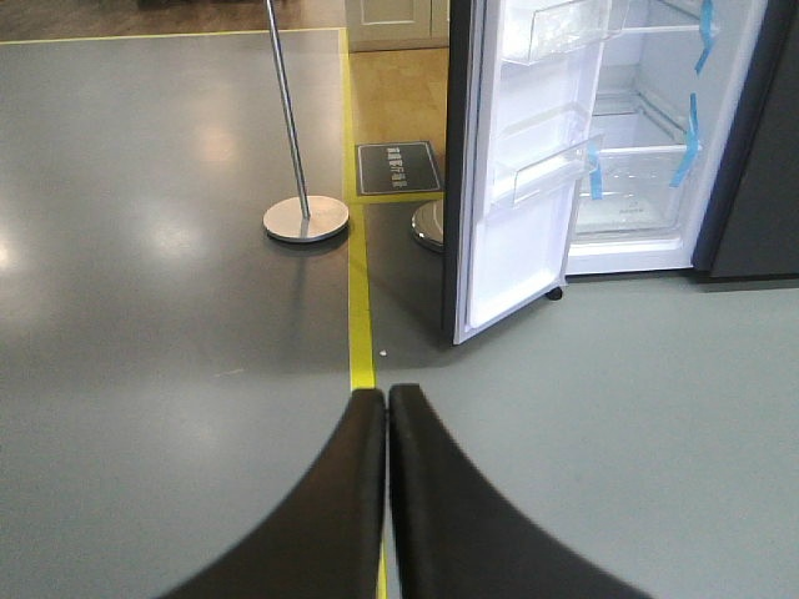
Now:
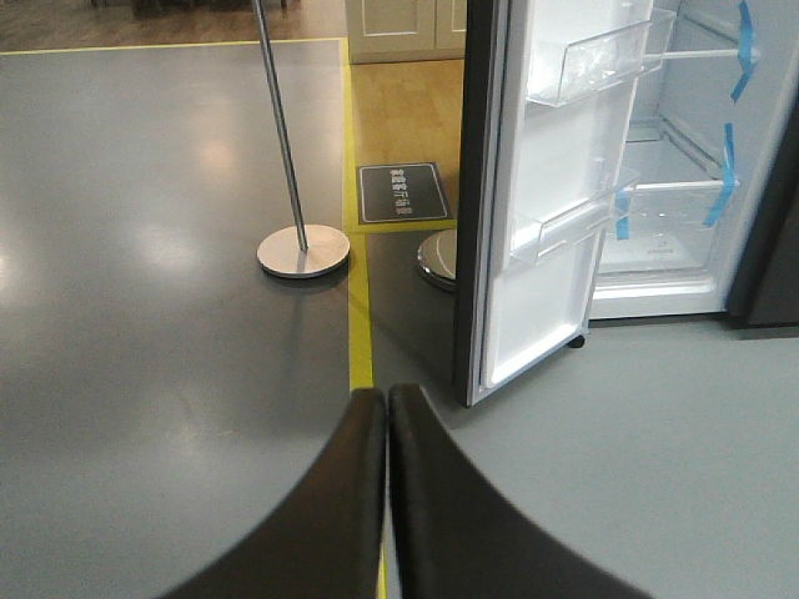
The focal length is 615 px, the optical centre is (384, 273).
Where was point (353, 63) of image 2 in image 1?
[352, 50]
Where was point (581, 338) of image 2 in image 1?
[559, 290]
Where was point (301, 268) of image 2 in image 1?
[304, 234]
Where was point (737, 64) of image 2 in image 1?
[699, 39]
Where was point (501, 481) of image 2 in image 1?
[483, 407]
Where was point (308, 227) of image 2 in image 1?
[311, 198]
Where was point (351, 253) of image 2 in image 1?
[350, 221]
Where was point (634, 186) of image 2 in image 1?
[605, 147]
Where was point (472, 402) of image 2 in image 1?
[459, 341]
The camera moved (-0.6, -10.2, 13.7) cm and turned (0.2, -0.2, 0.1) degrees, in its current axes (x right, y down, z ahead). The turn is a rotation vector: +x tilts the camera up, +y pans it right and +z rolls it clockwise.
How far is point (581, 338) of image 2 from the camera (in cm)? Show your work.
In image 1: (559, 290)
Lens distortion: small
Without the rotation = (559, 290) rotated by (-0.2, 0.2, -0.1) degrees = (561, 292)
Shift in y = 292 - 338 = -46 px
Pixels from centre = 292 - 273 = 19 px
Depth = (focal length × move down - pixels from centre × move ahead) / shift = (615 × (-10.2) - 19 × 13.7) / (-46) = (-6273 - 260.3) / (-46) = -6533.3 / (-46) = 142.0 cm
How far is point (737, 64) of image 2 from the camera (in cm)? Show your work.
In image 1: (699, 39)
Lens distortion: small
Without the rotation = (699, 39) rotated by (-0.2, 0.2, -0.1) degrees = (701, 40)
Shift in x = 701 - 737 = -36 px
Pixels from centre = 701 - 384 = 317 px
Depth = (focal length × move right - pixels from centre × move ahead) / shift = (615 × (-0.6) - 317 × 13.7) / (-36) = (-369 - 4342.9) / (-36) = -4711.9 / (-36) = 130.9 cm
